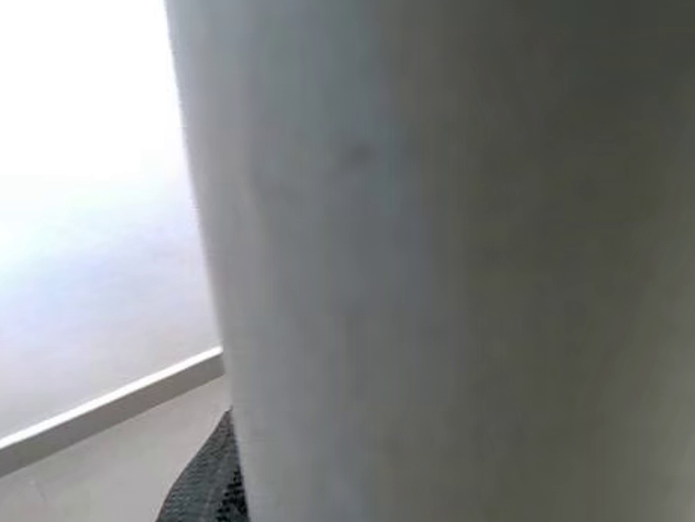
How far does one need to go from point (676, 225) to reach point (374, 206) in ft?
0.077

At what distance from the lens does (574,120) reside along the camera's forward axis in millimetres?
43

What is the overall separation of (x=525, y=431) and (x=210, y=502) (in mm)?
36

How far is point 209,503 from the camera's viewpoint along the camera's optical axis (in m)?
0.066

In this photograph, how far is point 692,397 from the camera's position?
5.0cm

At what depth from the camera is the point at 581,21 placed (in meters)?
0.041

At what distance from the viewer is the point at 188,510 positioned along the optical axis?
0.215 ft

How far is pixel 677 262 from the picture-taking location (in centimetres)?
4.6

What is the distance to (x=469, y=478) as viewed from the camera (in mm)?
52

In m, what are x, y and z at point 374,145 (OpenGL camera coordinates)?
(0.002, 0.009, -0.045)

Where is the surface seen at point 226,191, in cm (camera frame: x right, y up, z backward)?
(-1.1, 0.6, -5.4)

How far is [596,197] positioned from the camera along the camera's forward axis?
4.4 centimetres

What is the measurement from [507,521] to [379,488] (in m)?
0.012

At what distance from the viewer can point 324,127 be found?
0.046 meters

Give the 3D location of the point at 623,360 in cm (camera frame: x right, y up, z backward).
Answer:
(2.3, -0.8, -4.7)
